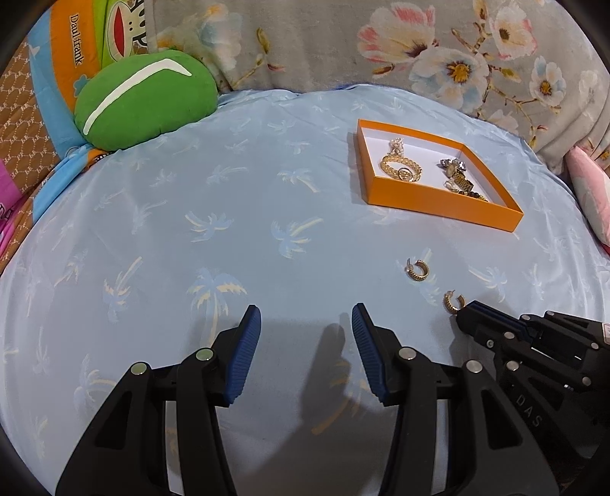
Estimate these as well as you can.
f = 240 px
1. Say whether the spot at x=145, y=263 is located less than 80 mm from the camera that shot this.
Nope.
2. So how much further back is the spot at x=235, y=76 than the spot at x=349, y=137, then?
112 mm.
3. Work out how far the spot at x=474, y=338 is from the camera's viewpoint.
116 mm.
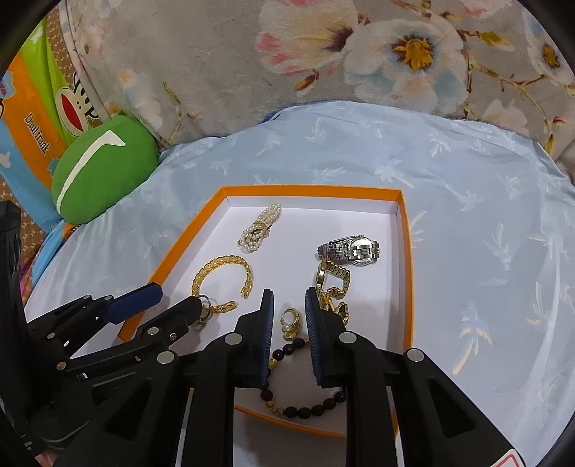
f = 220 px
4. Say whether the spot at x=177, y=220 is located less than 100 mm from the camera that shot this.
Nope.
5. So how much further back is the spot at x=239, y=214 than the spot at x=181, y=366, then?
200 mm.
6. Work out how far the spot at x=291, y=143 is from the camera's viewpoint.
327 mm.
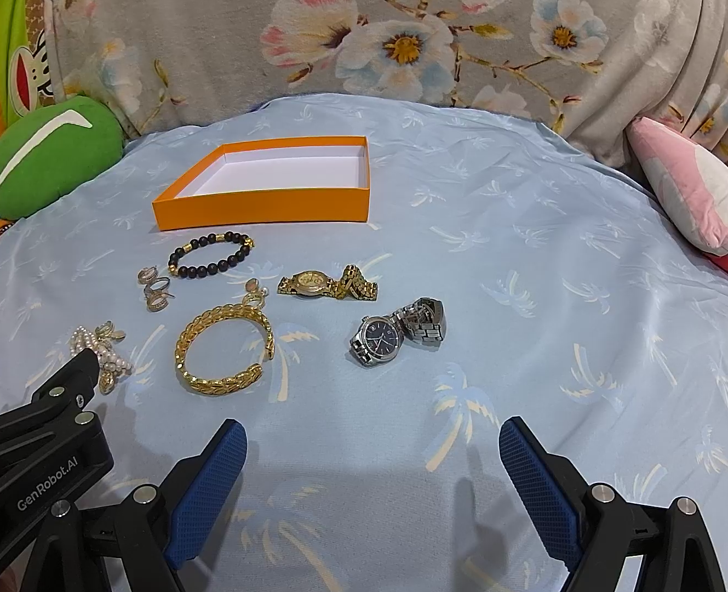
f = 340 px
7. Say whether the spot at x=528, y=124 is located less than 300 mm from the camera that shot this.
Nope.
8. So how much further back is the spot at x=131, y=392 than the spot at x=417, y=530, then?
44 mm.
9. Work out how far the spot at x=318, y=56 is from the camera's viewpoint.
520 mm.
